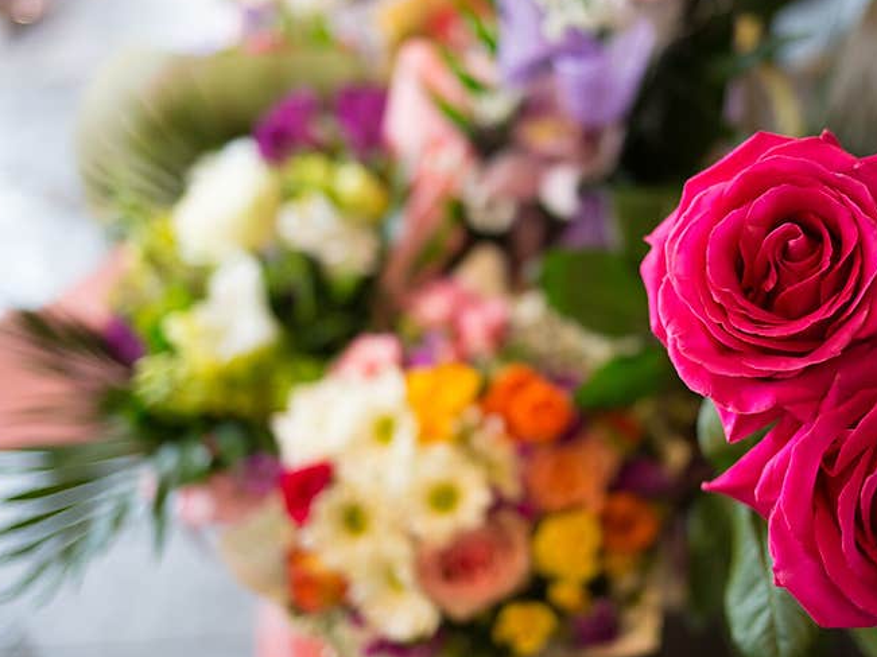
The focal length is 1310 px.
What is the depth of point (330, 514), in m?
0.650
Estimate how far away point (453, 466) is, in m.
0.651
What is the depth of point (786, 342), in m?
0.414
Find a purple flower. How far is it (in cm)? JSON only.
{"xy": [571, 57], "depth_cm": 68.4}
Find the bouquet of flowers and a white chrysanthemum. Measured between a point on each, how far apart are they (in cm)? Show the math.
Bouquet of flowers: at (462, 509), depth: about 64.9 cm
White chrysanthemum: at (349, 423), depth: about 65.9 cm
Difference across the image: about 7.1 cm
Depth difference = 65.9 - 64.9 = 1.0 cm
Total distance = sqrt(difference across the image^2 + depth difference^2) = sqrt(7.1^2 + 1.0^2) = 7.2 cm
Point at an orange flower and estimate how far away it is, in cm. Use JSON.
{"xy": [571, 474], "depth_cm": 69.6}
